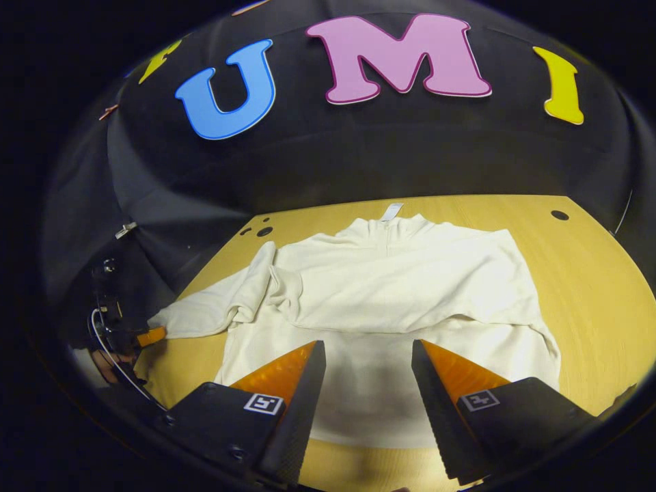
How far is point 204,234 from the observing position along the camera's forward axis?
743 mm

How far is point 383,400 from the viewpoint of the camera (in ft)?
0.568

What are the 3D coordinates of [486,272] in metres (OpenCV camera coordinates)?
(0.238, 0.046, 0.268)

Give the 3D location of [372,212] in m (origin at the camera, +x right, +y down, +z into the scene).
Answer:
(0.117, -0.102, 0.578)

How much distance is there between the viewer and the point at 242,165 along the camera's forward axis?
57.9 centimetres

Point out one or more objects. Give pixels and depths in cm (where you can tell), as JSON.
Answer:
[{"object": "wooden table", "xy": [599, 288]}, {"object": "cream long-sleeved garment", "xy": [398, 274], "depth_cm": 34.0}]

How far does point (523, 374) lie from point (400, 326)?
0.586 ft

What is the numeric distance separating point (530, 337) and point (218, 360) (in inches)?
18.07

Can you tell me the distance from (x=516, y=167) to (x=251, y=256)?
767mm

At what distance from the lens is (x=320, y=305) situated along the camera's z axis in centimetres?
33.0

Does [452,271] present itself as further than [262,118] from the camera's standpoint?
No

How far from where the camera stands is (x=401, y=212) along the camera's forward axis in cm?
54.1

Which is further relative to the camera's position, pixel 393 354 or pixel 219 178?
pixel 219 178

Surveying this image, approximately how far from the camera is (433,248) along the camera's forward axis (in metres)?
0.368

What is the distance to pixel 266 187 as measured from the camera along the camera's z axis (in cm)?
64.8

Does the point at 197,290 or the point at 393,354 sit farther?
the point at 197,290

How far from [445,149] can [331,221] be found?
1.202 ft

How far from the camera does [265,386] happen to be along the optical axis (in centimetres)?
8.7
